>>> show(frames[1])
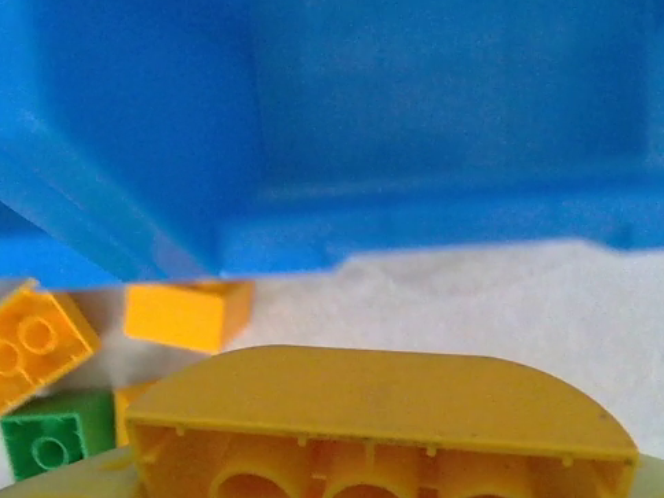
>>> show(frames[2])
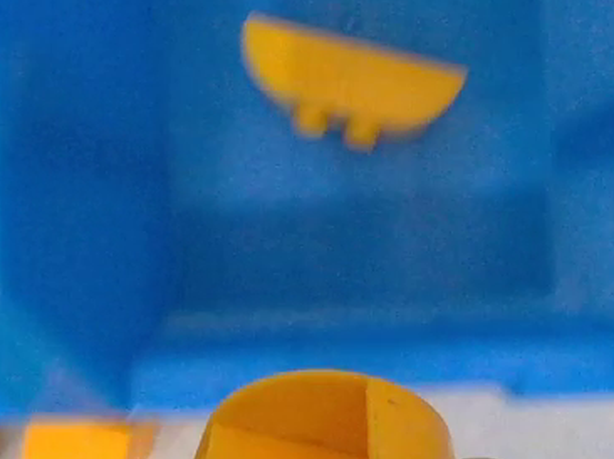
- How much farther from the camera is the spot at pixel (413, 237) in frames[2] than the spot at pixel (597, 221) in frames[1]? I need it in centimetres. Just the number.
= 9.2
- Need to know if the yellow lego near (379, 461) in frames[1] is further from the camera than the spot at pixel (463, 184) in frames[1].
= No
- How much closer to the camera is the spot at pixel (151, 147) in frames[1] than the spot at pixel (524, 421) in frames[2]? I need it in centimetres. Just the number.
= 10.6
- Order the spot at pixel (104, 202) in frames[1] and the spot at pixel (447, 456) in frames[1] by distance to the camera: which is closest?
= spot at pixel (447, 456) in frames[1]
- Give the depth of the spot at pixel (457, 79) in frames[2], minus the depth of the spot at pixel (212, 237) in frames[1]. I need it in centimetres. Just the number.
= 4.5
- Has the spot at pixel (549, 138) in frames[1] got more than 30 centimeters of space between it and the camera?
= No
